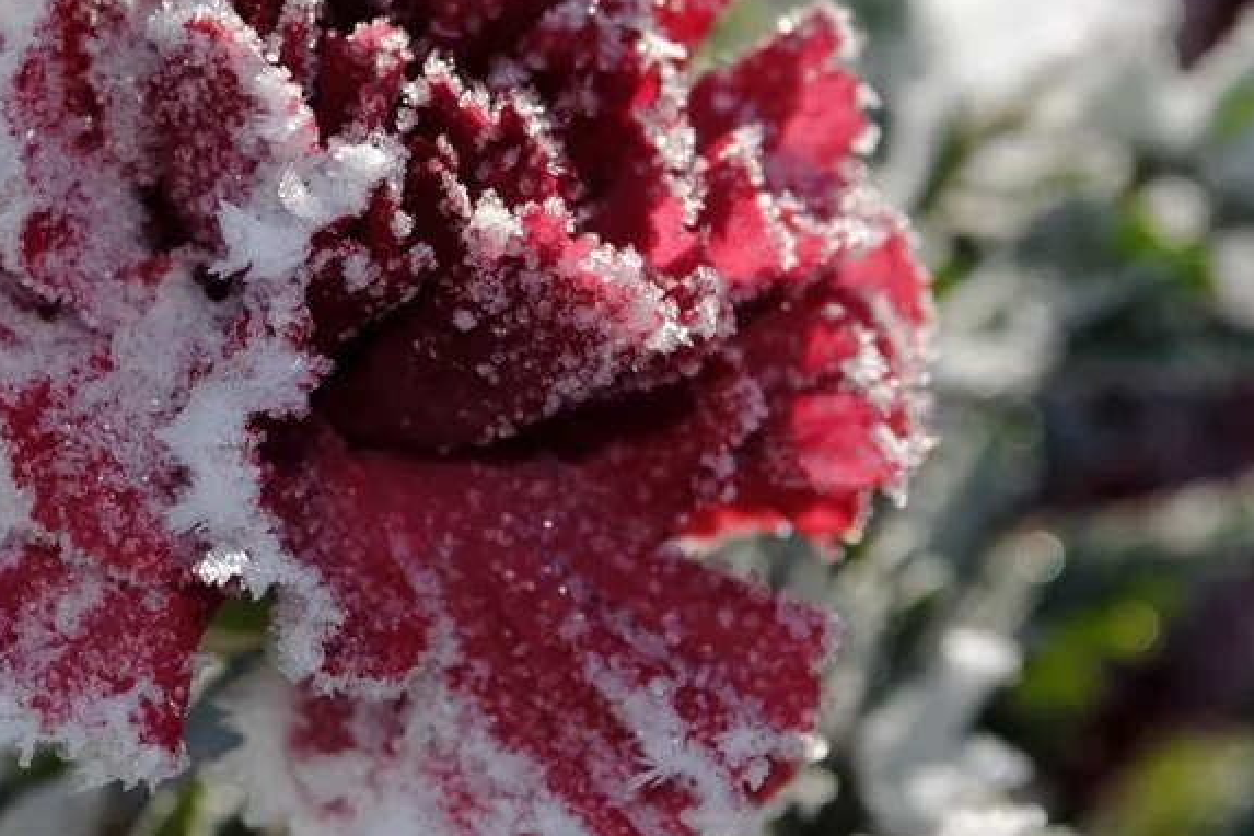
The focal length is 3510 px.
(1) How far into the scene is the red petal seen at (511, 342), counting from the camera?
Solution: 5.8 inches
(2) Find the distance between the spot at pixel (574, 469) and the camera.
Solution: 6.1 inches
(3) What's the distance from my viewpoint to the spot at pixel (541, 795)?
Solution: 5.8 inches
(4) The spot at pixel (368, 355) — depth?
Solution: 6.0 inches
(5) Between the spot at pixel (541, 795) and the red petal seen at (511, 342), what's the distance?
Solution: 0.8 inches
